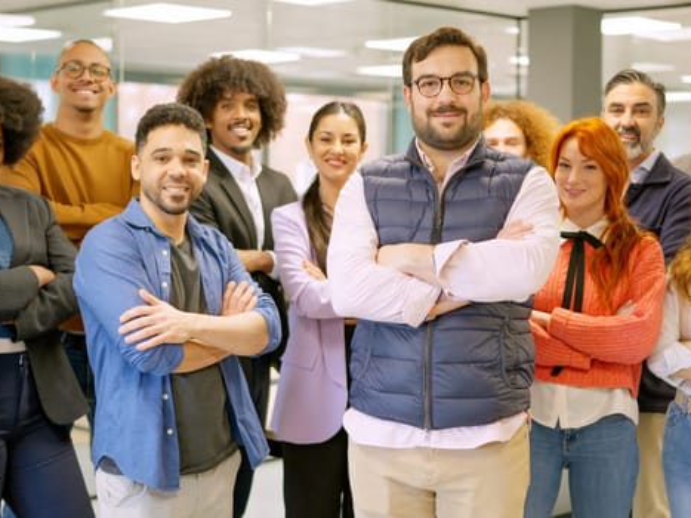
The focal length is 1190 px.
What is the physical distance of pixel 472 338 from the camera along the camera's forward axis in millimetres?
2880

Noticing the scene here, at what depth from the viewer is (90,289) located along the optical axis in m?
2.99

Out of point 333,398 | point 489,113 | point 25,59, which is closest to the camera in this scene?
point 333,398

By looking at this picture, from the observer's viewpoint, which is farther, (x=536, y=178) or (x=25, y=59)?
(x=25, y=59)

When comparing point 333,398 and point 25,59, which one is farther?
point 25,59

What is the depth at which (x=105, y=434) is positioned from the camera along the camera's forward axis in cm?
299

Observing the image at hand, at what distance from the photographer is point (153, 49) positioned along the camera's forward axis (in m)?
5.76

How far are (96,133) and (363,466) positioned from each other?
5.75ft

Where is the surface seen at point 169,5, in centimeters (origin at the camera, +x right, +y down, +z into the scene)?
(-88, -127, 595)

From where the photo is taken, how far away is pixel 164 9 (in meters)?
5.92

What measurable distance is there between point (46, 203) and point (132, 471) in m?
1.04

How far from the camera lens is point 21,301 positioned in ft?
10.7

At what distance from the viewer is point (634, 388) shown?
3.35 m

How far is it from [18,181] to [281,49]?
9.34 feet

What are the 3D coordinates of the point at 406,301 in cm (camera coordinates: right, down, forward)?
(15, 10, 285)

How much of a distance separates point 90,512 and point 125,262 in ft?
2.85

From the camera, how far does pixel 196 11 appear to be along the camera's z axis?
20.0 ft

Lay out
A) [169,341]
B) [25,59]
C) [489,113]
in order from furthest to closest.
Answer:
[25,59] → [489,113] → [169,341]

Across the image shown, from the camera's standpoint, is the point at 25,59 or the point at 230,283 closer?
the point at 230,283

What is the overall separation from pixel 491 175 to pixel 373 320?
47cm

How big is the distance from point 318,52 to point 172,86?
1.23 meters

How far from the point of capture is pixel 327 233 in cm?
380

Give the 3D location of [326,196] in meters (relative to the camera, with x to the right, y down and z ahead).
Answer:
(-0.06, -0.21, 3.87)
